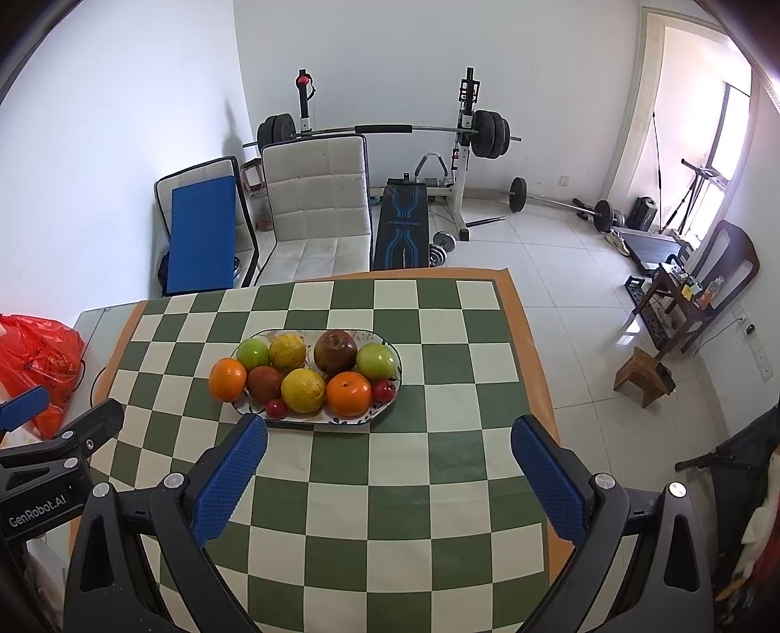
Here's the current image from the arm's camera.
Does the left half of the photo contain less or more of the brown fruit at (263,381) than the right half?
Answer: more
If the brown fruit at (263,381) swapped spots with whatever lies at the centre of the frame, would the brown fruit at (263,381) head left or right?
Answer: right
